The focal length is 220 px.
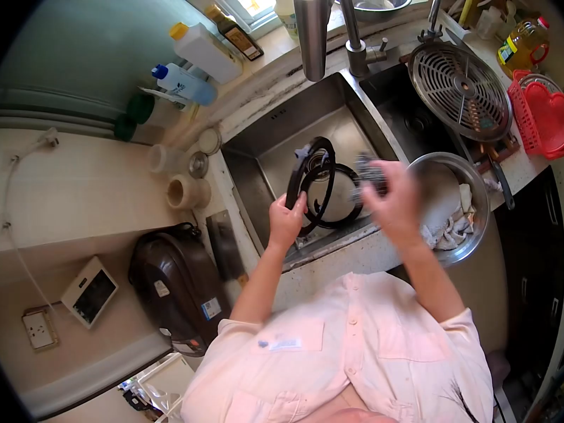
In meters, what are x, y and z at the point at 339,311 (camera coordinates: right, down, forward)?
(0.090, 0.161, 0.313)

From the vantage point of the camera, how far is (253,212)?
0.631 m

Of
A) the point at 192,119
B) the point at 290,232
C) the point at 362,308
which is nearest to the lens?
the point at 362,308

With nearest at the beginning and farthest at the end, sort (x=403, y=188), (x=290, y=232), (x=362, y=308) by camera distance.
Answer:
(x=403, y=188) < (x=362, y=308) < (x=290, y=232)

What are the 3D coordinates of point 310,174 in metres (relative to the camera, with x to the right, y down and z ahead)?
(0.096, -0.125, 0.723)

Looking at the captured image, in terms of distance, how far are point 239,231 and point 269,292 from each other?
0.833 feet

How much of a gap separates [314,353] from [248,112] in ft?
1.943

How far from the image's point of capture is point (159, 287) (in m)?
0.431

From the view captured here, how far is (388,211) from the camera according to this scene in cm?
25.9

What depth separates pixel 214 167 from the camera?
622mm

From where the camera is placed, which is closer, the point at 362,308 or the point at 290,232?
the point at 362,308

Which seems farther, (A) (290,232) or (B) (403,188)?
(A) (290,232)

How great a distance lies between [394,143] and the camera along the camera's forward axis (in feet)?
1.436

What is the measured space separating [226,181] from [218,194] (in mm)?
47

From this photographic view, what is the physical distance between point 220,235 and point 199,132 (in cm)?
33.1

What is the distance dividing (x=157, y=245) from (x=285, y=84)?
21.53 inches

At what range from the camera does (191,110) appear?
54.9 cm

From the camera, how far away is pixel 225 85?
507 mm

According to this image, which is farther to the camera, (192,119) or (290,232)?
(192,119)

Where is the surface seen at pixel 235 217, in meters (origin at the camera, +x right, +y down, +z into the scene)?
(-0.132, 0.016, 0.600)

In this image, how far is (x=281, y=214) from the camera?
1.235 ft

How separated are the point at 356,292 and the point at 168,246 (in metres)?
0.442

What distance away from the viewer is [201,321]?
0.461 metres
